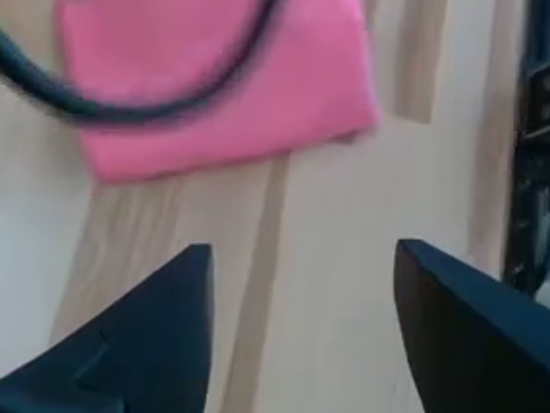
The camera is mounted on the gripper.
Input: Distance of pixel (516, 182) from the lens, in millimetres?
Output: 377 mm
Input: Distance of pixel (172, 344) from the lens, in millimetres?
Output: 73 mm
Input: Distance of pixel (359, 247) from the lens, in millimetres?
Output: 349 mm
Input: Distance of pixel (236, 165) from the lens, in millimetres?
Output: 343 mm
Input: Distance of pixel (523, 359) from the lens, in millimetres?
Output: 68 mm
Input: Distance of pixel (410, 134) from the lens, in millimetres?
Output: 368 mm
